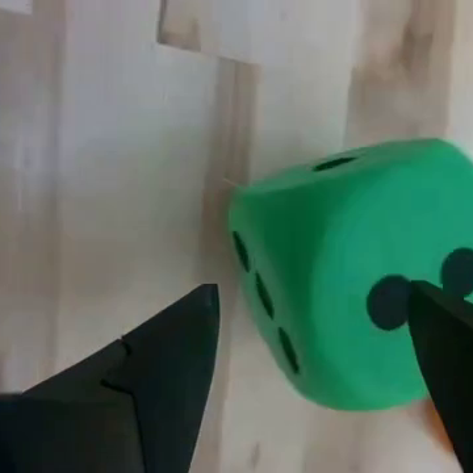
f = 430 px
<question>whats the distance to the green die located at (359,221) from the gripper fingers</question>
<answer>That's about 2.8cm.</answer>
